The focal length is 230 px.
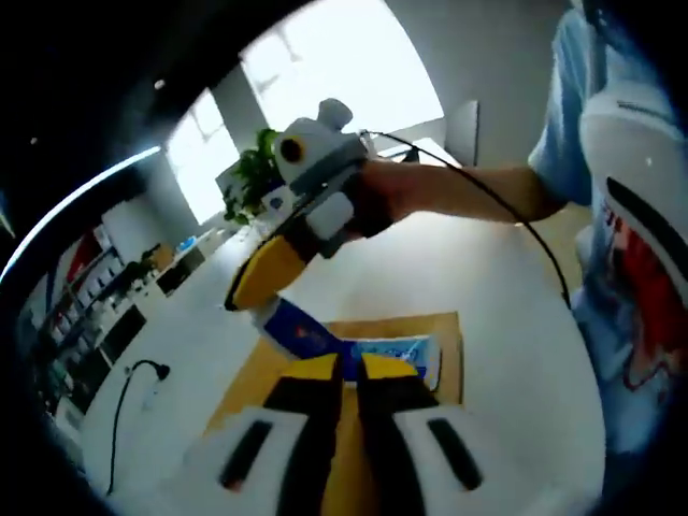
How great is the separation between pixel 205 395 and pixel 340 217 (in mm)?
290

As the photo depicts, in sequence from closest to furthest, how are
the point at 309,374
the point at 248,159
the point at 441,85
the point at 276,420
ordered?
the point at 276,420 → the point at 309,374 → the point at 248,159 → the point at 441,85

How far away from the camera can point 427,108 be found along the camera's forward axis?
171.6cm

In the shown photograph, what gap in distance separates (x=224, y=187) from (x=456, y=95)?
9.249 feet

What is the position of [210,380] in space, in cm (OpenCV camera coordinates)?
(-19.8, 17.5, 23.6)

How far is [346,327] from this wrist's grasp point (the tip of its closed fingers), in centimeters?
8.2

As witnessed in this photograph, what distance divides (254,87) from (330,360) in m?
2.926

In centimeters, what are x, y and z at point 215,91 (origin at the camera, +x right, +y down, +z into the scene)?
(-179.1, -216.8, 197.1)

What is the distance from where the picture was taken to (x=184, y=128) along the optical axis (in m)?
2.395

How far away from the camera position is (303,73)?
176.4 cm

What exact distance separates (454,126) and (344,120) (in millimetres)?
1210

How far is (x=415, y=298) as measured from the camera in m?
0.240

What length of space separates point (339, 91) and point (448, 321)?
239.5 centimetres

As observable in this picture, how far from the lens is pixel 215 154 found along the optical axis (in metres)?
2.554

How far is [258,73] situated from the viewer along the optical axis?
181.0 centimetres

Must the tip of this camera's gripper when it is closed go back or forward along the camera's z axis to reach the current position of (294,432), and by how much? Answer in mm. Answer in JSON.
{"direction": "back", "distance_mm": 76}

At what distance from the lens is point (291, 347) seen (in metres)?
0.130

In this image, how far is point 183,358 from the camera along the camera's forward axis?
30.4 cm

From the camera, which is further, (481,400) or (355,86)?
(355,86)

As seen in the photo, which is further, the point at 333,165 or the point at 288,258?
the point at 333,165

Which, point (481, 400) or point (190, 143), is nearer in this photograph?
point (481, 400)

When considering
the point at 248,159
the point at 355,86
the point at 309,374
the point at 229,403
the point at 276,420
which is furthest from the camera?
the point at 355,86

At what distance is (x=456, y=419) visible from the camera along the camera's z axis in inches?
2.06

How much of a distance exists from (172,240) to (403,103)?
16.710 ft

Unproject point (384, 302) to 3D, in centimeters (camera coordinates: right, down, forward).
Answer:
(3.8, 5.4, 25.5)

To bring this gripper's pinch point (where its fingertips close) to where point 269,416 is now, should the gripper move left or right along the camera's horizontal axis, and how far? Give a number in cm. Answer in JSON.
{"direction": "left", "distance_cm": 2.4}

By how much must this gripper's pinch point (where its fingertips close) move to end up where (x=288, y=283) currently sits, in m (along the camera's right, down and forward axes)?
(-0.035, -0.034, 0.008)
